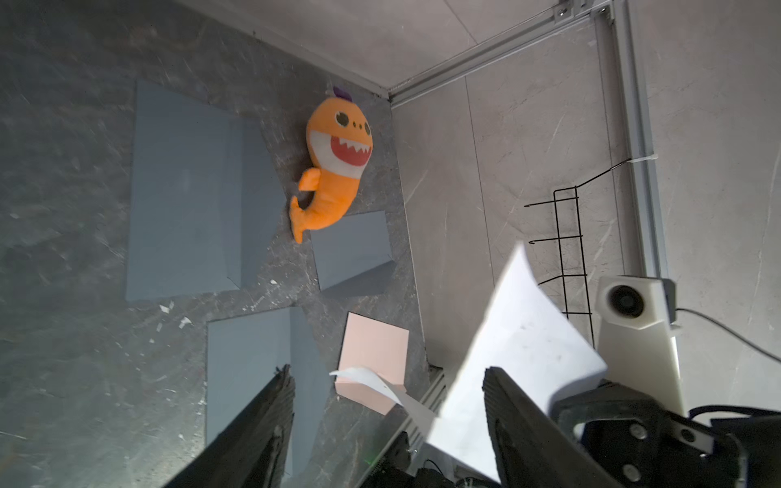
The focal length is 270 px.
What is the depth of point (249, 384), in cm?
35.1
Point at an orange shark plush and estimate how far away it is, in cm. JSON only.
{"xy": [337, 127], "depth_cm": 42.0}
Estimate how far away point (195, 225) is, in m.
0.321
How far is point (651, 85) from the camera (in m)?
0.482
